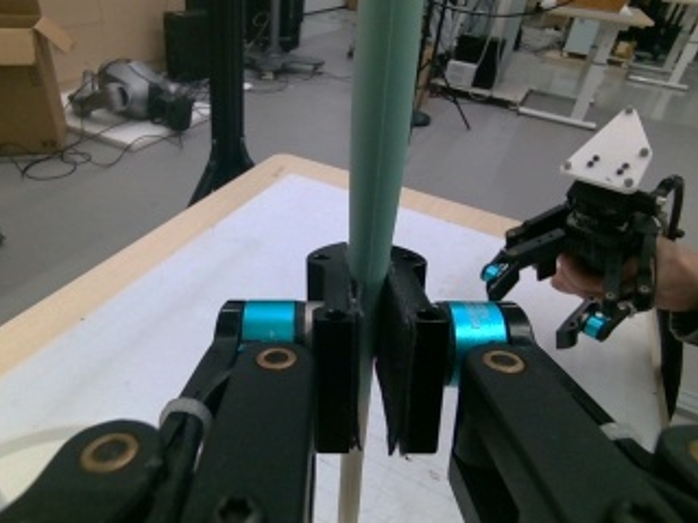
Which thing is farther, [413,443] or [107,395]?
[107,395]

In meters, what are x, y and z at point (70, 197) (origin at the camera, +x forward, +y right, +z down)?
(1.755, -1.083, -0.251)

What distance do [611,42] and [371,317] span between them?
360.4cm

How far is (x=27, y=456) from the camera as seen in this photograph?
0.305 metres

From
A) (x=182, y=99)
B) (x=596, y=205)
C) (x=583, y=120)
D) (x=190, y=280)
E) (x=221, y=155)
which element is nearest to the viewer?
(x=596, y=205)

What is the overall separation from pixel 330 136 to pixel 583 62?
329.8 cm

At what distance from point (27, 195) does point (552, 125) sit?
303.7cm

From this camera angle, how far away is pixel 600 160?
1.182 ft

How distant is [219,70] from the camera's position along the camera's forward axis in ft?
4.471

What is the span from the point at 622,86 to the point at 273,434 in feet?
17.065

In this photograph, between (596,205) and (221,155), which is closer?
(596,205)

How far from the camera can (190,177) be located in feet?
6.586

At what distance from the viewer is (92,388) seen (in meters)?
0.370

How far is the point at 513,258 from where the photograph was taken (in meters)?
0.402

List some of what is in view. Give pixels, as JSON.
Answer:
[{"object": "held spatula", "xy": [384, 131]}]

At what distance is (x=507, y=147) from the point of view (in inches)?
108.23

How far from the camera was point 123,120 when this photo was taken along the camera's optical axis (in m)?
2.294

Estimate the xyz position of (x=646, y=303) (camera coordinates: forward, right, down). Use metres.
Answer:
(0.356, 0.215, 0.031)
